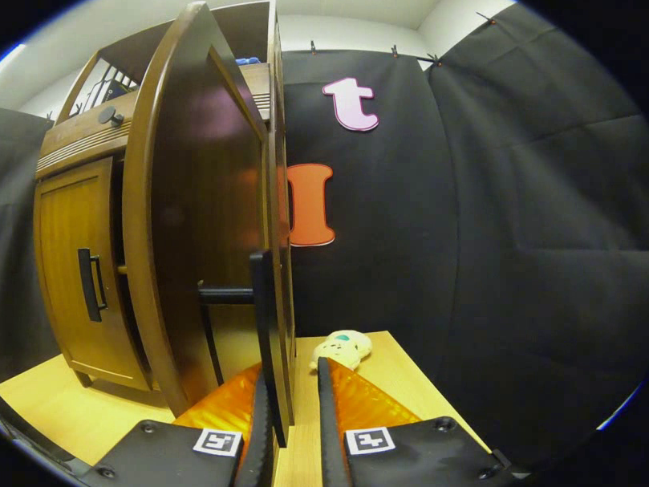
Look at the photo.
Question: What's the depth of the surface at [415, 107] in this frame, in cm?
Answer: 88.0 centimetres

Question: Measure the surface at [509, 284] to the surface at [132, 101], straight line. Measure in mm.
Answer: 1119 millimetres

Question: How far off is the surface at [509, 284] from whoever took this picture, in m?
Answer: 0.674 metres

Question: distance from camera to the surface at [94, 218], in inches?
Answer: 12.5 inches

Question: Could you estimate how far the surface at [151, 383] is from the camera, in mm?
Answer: 363 millimetres

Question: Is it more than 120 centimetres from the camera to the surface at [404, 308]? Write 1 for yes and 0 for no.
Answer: 0

